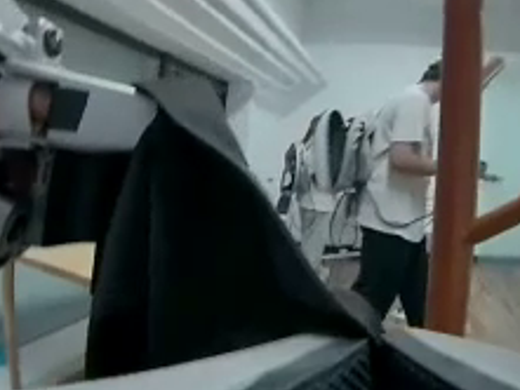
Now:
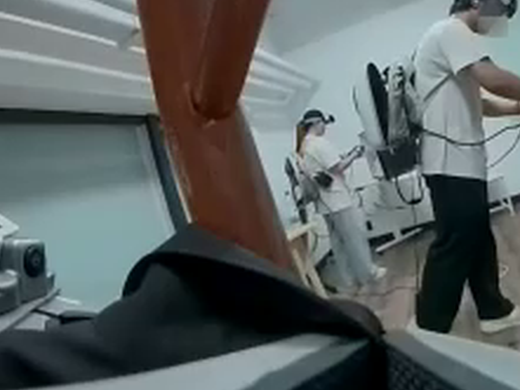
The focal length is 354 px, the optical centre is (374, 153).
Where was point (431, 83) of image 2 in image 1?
moved
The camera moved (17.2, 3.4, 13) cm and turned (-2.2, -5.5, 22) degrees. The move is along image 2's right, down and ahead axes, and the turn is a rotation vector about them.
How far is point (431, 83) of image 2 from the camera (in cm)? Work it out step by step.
Match in image 1: it moved, so can't triangulate
Estimated depth ≈ 147.6 cm
